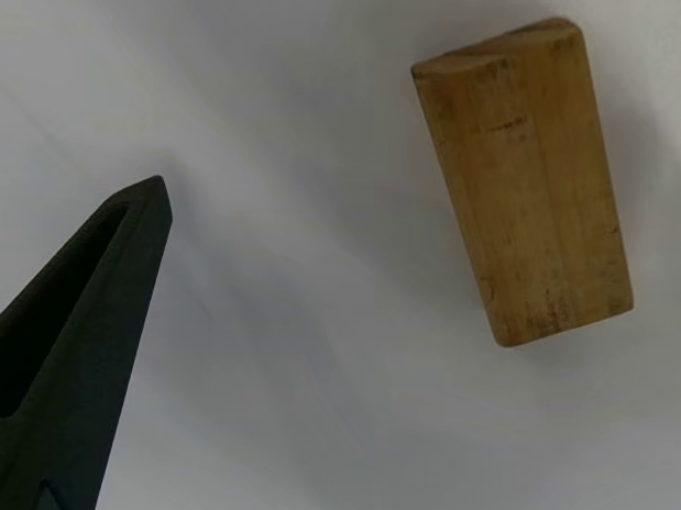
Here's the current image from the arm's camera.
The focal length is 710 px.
Input: I want the one farther from the camera, the oblong block at [522, 177] or the surface at [35, 497].
Output: I think the oblong block at [522, 177].
Input: Where along the depth axis is the surface at [223, 20], counting from the camera? (Unit: centimeters)
Output: The camera is 12.8 cm from the surface at [223, 20].
Input: How far is the surface at [582, 141] from me, looking through this camera? (Unit: centimeters)
Output: The surface at [582, 141] sits about 11.6 cm away.
Input: Of the surface at [329, 431] and the surface at [305, 24], which lies nearer to the camera?
Output: Going with the surface at [305, 24].
Input: Camera-to-surface at [273, 117] range? (Unit: centimeters)
Output: 13.6 cm or so.
